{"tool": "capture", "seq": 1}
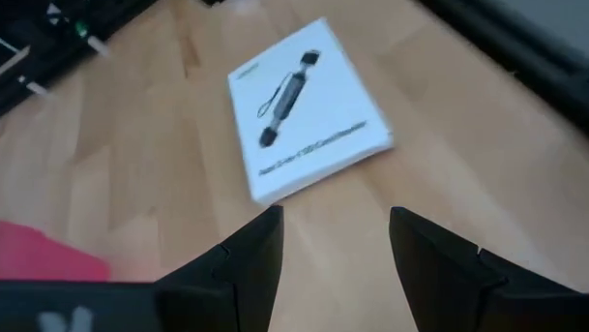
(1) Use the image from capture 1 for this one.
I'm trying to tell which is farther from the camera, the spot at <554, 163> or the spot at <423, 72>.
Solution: The spot at <423, 72>.
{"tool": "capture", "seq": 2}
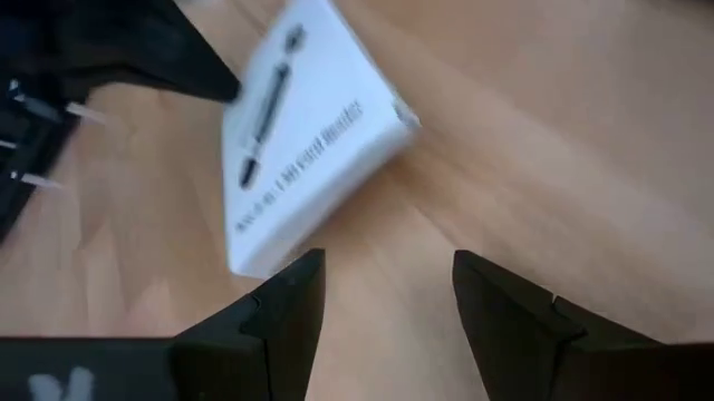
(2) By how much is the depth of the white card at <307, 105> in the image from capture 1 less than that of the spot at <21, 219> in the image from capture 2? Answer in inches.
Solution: 11.7 inches.
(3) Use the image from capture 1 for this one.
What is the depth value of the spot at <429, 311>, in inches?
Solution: 3.0 inches.
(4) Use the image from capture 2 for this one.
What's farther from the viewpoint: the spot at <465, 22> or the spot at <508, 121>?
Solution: The spot at <465, 22>.
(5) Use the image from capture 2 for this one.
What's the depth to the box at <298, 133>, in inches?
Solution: 6.1 inches.
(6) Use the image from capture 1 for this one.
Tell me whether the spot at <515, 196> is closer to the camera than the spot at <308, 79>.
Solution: Yep.
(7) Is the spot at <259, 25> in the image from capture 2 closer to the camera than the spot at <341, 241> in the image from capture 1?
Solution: Nope.
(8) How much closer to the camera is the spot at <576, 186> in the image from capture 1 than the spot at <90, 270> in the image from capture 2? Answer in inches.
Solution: 6.9 inches.
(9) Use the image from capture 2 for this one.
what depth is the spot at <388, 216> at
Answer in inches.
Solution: 5.5 inches.
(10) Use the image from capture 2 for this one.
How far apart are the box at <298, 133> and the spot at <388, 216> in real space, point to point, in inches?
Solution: 2.1 inches.
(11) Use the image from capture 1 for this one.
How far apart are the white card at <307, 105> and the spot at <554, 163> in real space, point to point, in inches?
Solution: 5.1 inches.
